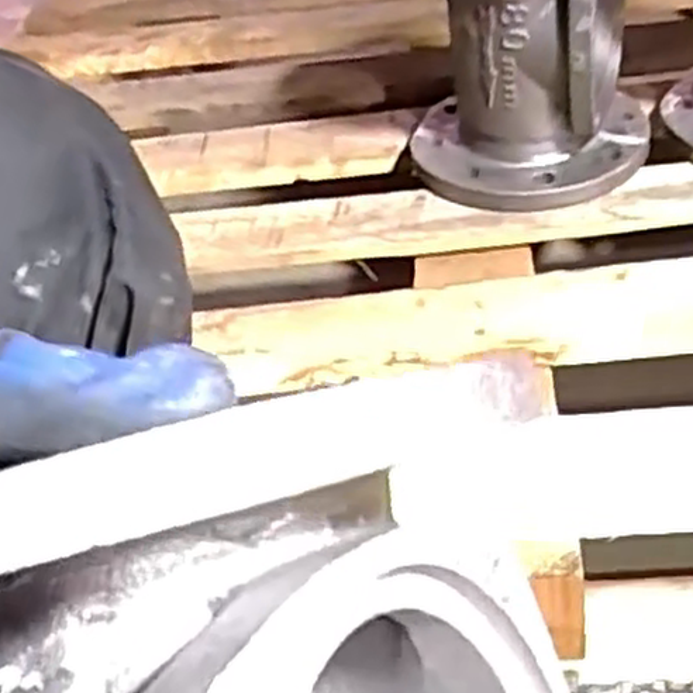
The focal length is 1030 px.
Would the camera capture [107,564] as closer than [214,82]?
Yes

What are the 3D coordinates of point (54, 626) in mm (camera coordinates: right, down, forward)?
(-59, 56, 210)

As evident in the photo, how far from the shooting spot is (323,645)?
20.5 cm

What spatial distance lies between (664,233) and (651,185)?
0.185 feet

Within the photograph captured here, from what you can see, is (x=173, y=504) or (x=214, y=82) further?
(x=214, y=82)

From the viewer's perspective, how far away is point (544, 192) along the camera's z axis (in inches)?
30.84

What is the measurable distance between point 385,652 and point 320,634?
0.094 meters

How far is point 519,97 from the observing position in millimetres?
761

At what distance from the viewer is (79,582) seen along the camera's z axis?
208 millimetres

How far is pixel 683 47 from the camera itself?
993mm

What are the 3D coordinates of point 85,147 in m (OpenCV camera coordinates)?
(-0.084, -0.064, 0.330)

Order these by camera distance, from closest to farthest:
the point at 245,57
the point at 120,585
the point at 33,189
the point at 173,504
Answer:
the point at 173,504 < the point at 120,585 < the point at 33,189 < the point at 245,57

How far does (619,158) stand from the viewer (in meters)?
0.799

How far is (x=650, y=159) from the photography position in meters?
0.822

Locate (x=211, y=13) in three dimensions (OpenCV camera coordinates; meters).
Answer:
(-0.163, -0.404, 1.236)

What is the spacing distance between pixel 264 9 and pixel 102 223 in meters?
0.958

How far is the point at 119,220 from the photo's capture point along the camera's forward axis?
33.6 cm

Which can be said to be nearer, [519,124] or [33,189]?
[33,189]

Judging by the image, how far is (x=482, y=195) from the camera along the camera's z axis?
79.5 cm

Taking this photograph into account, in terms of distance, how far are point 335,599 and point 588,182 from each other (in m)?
0.633

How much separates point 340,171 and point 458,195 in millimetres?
146

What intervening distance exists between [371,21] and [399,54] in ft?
0.399

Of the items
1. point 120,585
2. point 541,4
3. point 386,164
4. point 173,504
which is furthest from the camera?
point 386,164
